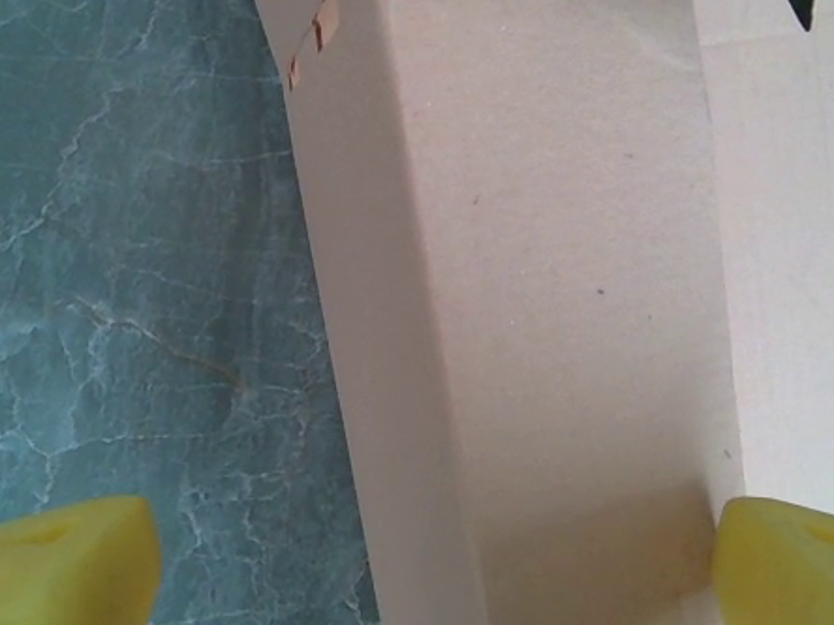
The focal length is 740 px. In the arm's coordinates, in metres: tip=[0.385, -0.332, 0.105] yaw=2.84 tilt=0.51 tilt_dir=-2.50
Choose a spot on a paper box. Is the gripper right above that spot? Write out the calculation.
Paper box: pixel (585, 220)
Going straight down, the gripper lands at: (434, 532)
Offset right in the image ~ 0.016 m
Offset up in the image ~ 0.039 m
Image right, in the arm's axes = (cos(yaw), sin(yaw)) = (cos(2.84), sin(2.84)) = (-0.955, 0.297)
Image up, in the arm's axes = (-sin(yaw), cos(yaw)) = (-0.297, -0.955)
Move = offset right * image right + offset up * image up = 0.016 * (-0.955, 0.297) + 0.039 * (-0.297, -0.955) = (-0.027, -0.032) m
New position = tip + move = (0.385, -0.332) + (-0.027, -0.032) = (0.358, -0.364) m
Distance to move = sqrt((-0.027)**2 + (-0.032)**2) = 0.042 m
Lined up (within 0.02 m)? 0.042 >= 0.02, so no
